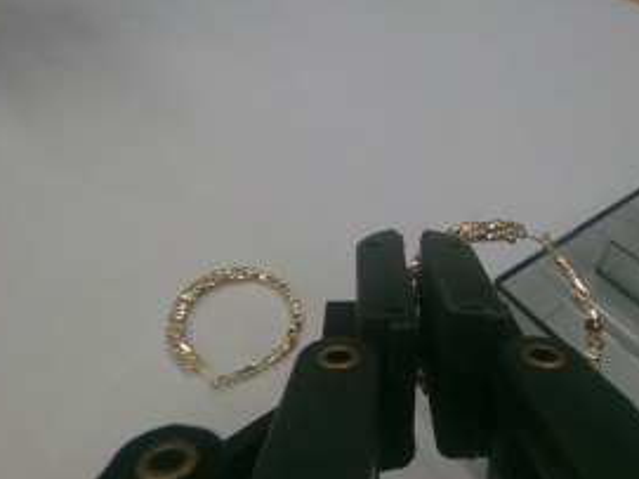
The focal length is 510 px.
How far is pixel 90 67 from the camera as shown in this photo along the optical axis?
0.302 meters

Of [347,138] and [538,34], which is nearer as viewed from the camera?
[347,138]

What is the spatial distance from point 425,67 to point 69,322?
0.230 meters

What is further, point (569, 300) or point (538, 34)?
point (538, 34)

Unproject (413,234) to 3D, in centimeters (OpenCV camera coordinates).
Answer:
(3.9, -0.2, 20.6)

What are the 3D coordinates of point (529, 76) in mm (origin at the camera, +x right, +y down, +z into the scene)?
(123, -96, 292)

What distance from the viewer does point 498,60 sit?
30.5cm

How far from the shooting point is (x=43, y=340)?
176 millimetres

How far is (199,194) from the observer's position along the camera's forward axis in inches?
8.85

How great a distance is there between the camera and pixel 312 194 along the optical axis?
0.734 ft

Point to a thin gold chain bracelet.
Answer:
(576,289)

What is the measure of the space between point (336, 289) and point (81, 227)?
107 mm

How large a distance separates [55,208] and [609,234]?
213mm

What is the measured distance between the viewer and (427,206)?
0.217 meters

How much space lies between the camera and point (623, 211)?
0.511 ft

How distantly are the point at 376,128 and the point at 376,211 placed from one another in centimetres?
6.0

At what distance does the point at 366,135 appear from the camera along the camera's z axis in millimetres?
253

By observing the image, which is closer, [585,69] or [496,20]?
[585,69]
